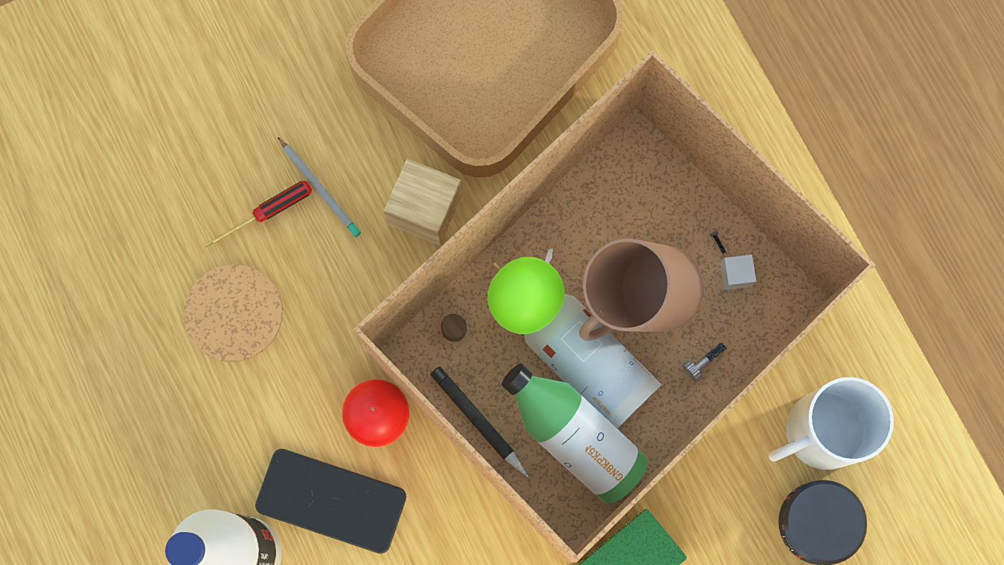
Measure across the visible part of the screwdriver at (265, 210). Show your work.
True size ≈ 12.9 cm
Endpoints: (204, 246), (309, 185)
Size in the image = √((309 - 204)² + (246 - 185)²) = 121 px
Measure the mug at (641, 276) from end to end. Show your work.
True size ≈ 9.5 cm
Endpoints: (641, 240), (641, 330)
Size in the image = 330 - 240 = 90 px
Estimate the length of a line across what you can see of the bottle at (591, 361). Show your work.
True size ≈ 12.2 cm
Endpoints: (551, 321), (637, 407)
Size in the image = √((637 - 551)² + (407 - 321)²) = 122 px
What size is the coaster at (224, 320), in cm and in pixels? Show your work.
True size ≈ 10.3 cm
Endpoints: (198, 347), (267, 278)
Size in the image = √((267 - 198)² + (347 - 278)²) = 98 px
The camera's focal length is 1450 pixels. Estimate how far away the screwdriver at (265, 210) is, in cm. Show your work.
Distance from the camera = focal length × true size / size in the image = 1450 × 12.9 / 121 = 154.6 cm
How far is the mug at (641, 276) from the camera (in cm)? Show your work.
Distance from the camera = focal length × true size / size in the image = 1450 × 9.5 / 90 = 153.1 cm
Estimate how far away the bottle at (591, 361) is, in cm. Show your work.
Distance from the camera = focal length × true size / size in the image = 1450 × 12.2 / 122 = 145.0 cm
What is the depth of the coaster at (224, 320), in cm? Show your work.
Distance from the camera = focal length × true size / size in the image = 1450 × 10.3 / 98 = 152.4 cm
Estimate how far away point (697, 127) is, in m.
1.474
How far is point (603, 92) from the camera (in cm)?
159.1
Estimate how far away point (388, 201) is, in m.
1.503
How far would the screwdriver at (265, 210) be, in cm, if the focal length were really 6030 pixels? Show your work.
Distance from the camera = focal length × true size / size in the image = 6030 × 12.9 / 121 = 642.9 cm
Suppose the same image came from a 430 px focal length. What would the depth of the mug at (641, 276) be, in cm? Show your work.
Distance from the camera = focal length × true size / size in the image = 430 × 9.5 / 90 = 45.4 cm
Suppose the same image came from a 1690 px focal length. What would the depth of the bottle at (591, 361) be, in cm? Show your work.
Distance from the camera = focal length × true size / size in the image = 1690 × 12.2 / 122 = 169.0 cm
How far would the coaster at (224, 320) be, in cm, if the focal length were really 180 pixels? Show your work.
Distance from the camera = focal length × true size / size in the image = 180 × 10.3 / 98 = 18.9 cm
